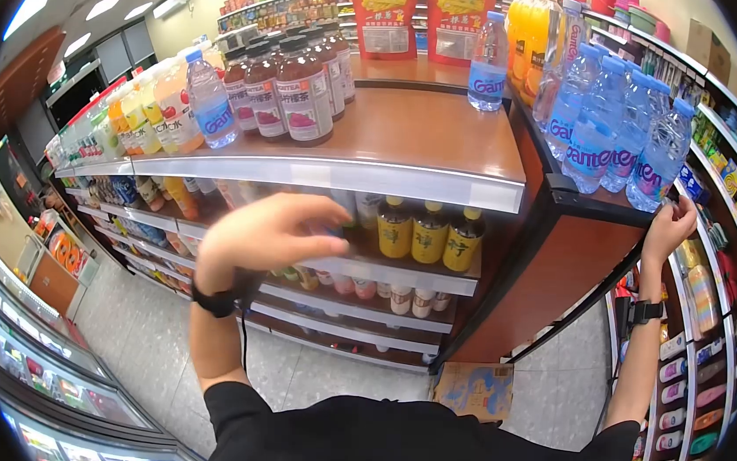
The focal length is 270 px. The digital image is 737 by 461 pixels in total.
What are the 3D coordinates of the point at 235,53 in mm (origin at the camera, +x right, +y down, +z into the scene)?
(-229, -302, 346)

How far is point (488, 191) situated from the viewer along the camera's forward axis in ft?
1.080

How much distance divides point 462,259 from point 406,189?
0.735 ft

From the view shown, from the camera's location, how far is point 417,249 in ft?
1.734

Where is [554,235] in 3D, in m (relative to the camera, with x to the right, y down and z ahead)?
(0.258, 0.008, 0.310)

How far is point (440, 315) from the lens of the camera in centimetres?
81.8

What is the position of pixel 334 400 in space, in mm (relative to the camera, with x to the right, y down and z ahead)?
(-61, 308, 418)

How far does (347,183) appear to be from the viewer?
14.59 inches

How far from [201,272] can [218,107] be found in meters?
0.323

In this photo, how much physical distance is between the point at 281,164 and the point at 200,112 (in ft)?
0.634

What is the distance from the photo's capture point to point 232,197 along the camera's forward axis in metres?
0.573

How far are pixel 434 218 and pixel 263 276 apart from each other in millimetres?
307

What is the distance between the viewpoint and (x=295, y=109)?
34.5 centimetres

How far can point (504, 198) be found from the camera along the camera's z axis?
326mm

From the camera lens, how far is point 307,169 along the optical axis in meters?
0.386

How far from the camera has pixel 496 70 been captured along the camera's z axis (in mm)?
382

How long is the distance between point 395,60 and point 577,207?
2.099 feet
